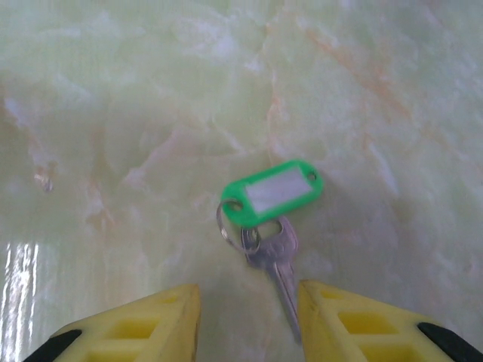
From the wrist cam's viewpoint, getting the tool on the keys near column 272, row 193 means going up.
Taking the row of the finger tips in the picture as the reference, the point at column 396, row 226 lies above it.
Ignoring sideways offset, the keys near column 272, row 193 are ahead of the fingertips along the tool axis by 44 millimeters.
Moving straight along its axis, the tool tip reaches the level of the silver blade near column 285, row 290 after 22 millimeters.
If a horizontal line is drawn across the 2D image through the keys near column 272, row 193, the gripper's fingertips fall below it.
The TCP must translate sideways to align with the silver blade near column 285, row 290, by 16 millimeters to the right.
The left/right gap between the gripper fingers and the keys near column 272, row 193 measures 10 millimeters to the right.
